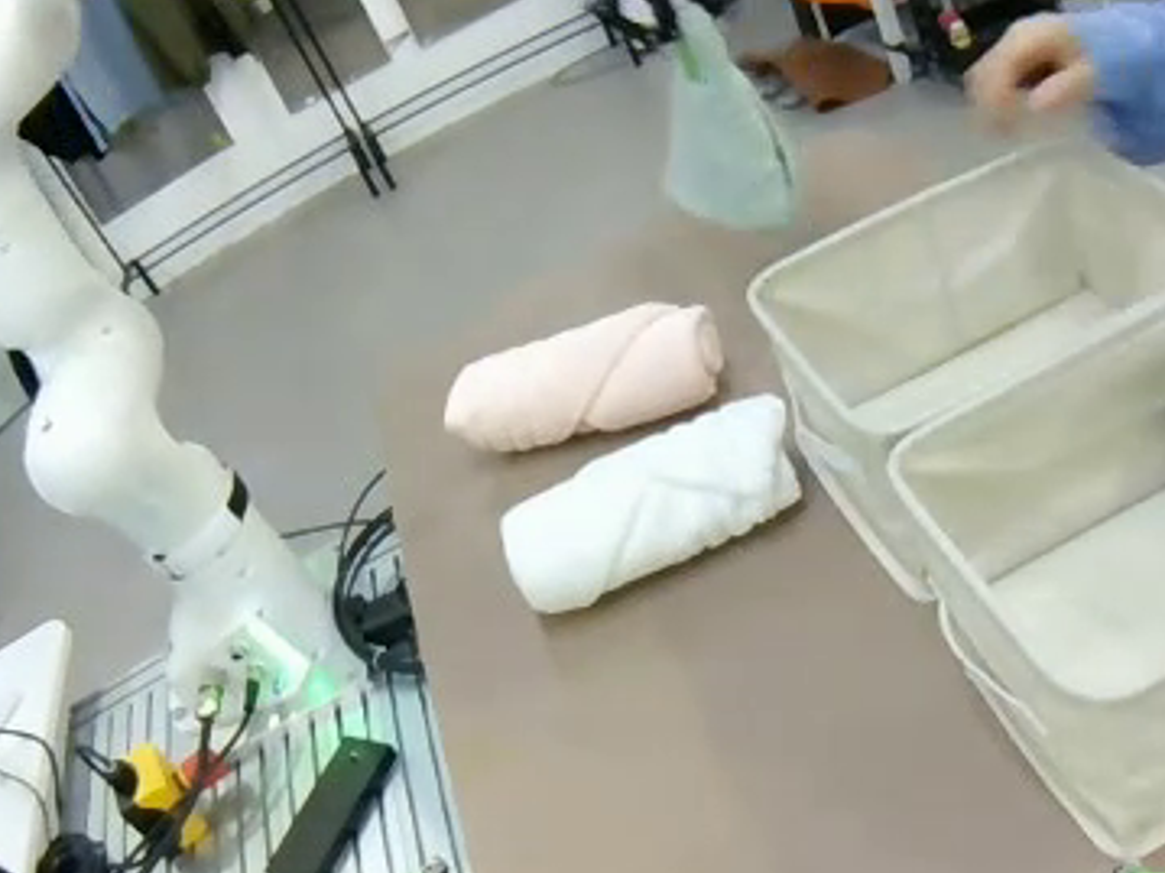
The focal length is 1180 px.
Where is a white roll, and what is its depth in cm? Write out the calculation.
Pixel: (679, 491)
Opposite edges: (510, 570), (784, 444)
Apparent span = sqrt((784 - 510)**2 + (570 - 444)**2) = 302 px
Real span ~ 20.5 cm
Depth = focal length * real span / apparent span = 1180 * 20.5 / 302 = 80.1 cm
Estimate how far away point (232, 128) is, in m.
3.846
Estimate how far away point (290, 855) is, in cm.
94.2
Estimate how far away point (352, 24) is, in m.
3.799
